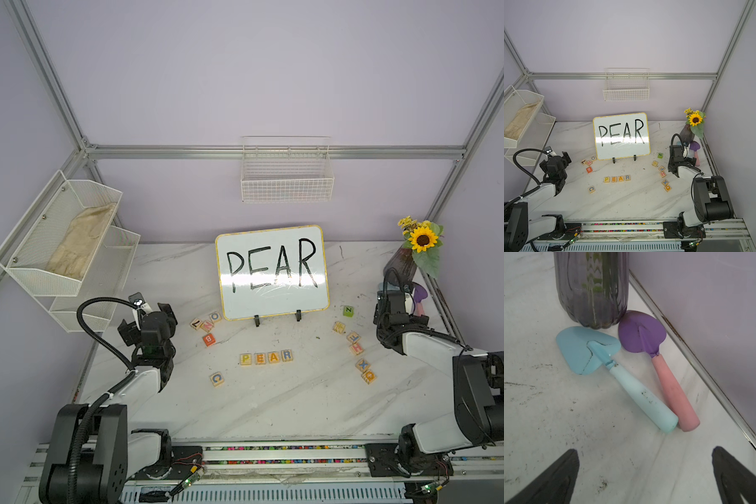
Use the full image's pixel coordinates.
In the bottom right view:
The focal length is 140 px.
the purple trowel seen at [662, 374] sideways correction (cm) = right 2.4
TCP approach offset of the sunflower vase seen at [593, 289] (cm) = 17.5
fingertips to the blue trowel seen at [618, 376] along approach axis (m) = 0.094
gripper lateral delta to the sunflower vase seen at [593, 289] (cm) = left 7.6
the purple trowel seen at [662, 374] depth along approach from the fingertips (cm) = 11.1
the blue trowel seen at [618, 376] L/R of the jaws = left
